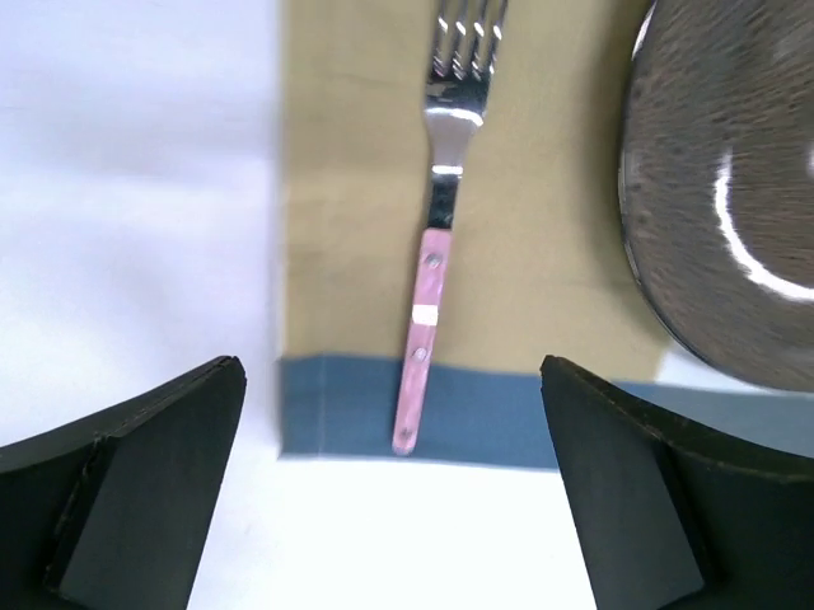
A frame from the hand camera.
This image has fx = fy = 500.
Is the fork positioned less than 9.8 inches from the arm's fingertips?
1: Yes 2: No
1
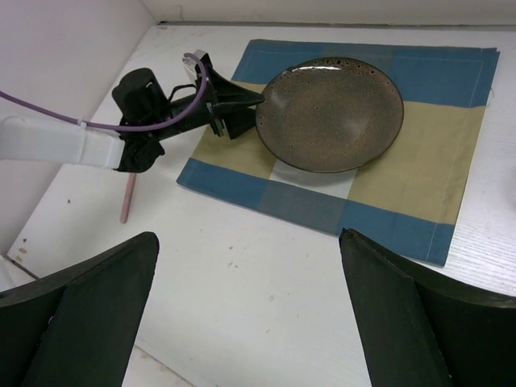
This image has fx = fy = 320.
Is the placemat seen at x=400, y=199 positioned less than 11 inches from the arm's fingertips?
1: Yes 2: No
2
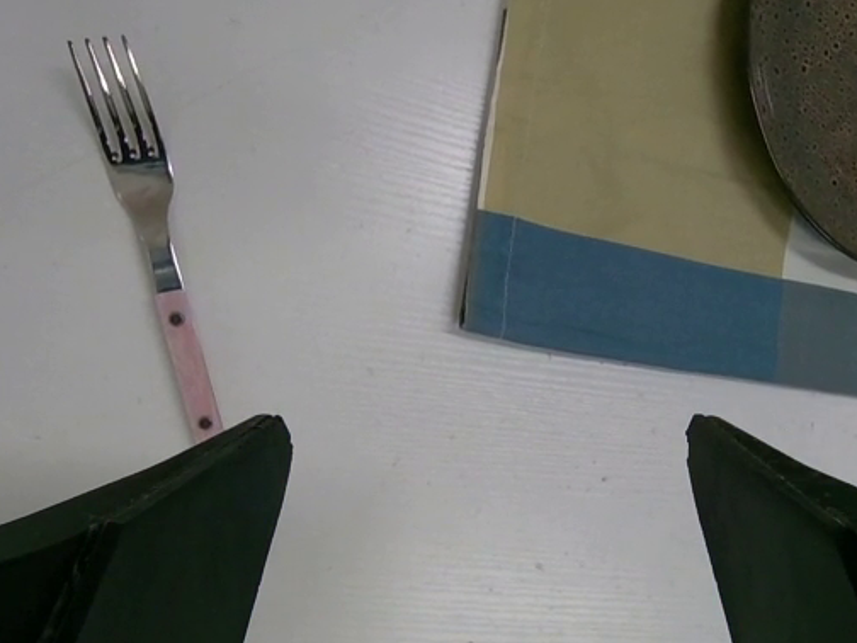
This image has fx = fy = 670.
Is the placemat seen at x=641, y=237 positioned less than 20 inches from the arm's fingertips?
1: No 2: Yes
2
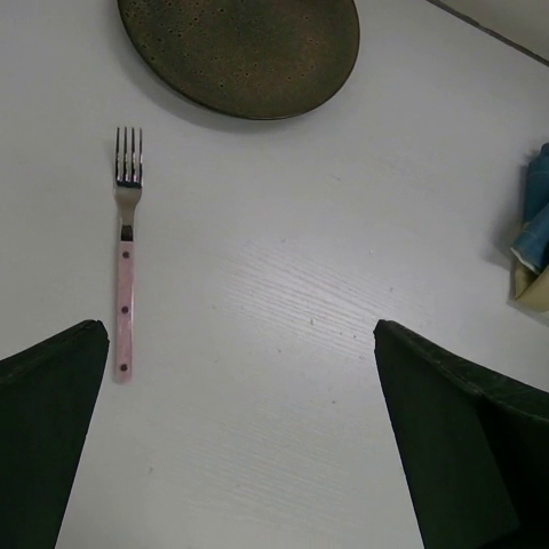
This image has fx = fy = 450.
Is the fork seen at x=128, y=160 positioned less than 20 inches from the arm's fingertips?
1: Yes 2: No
1
